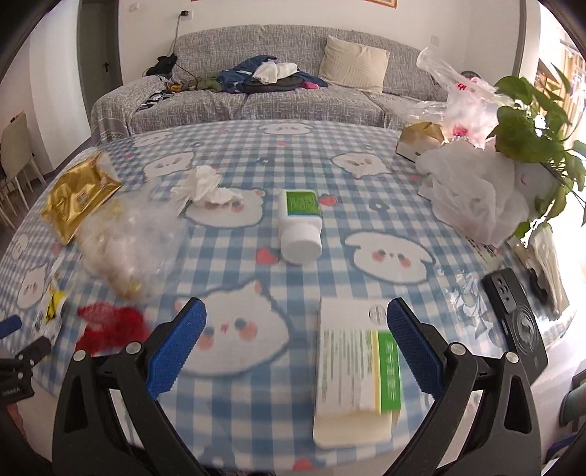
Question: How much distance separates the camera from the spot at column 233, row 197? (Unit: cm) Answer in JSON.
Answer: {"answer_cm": 27.8}

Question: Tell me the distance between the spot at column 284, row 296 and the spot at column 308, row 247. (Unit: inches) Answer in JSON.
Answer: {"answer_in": 1.9}

